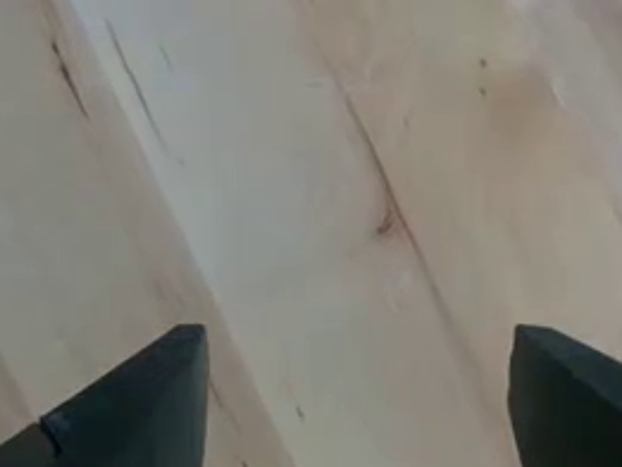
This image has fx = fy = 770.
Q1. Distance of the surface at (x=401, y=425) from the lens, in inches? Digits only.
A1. 6.6

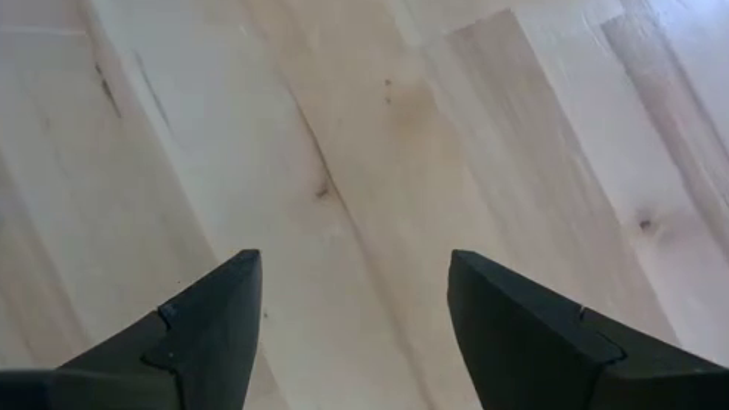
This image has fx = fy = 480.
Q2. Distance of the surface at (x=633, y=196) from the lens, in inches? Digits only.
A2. 7.3

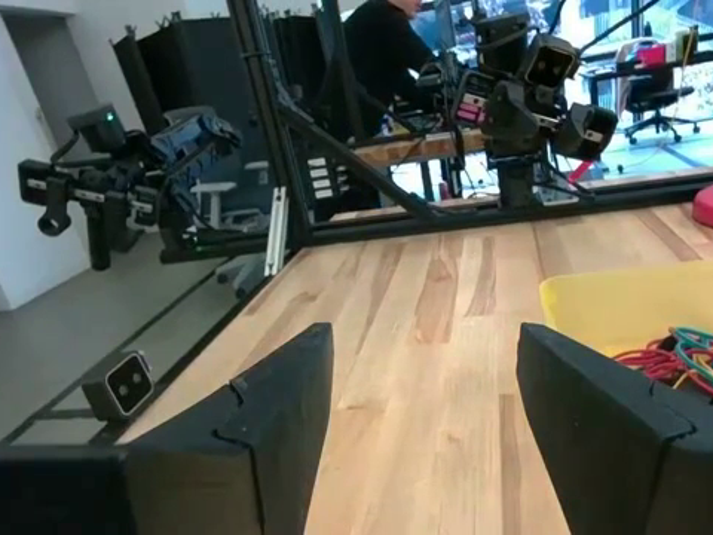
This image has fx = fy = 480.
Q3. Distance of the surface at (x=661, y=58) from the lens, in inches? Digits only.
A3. 145.2

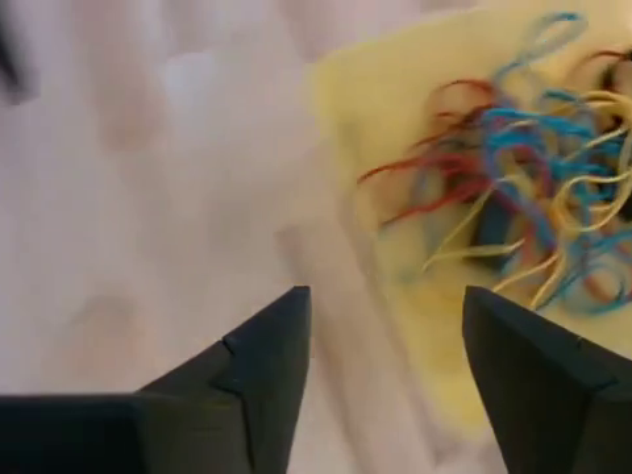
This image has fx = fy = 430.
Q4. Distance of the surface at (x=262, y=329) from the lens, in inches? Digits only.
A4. 3.2

